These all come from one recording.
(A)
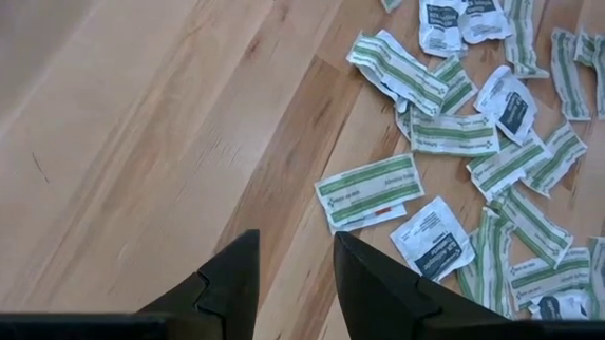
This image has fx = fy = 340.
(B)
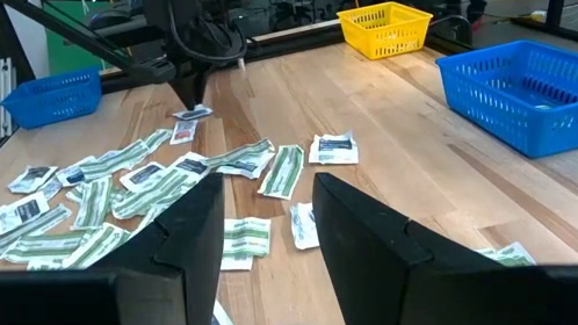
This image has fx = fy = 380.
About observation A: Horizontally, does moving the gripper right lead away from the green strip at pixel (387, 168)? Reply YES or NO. NO
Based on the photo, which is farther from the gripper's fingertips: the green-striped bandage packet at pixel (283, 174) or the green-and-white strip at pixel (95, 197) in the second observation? the green-and-white strip
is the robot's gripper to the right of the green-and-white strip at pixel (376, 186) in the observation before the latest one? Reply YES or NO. NO
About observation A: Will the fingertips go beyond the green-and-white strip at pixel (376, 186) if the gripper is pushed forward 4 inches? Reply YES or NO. NO
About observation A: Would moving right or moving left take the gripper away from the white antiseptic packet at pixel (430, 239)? left
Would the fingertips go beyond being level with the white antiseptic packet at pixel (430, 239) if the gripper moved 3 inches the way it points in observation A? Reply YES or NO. NO
